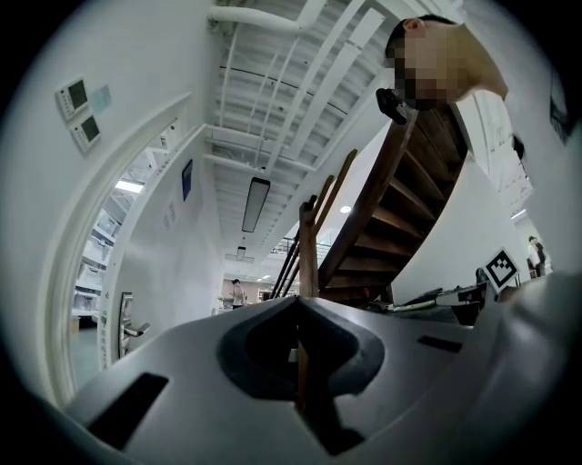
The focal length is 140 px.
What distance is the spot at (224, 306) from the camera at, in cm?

355.2 centimetres

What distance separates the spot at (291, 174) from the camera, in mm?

1621 millimetres

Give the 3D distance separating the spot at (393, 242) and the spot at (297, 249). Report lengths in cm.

115.3 centimetres

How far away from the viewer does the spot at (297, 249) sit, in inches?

69.2 inches

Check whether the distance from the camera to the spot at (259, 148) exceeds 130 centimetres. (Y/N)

N

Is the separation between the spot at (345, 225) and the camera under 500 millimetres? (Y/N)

N

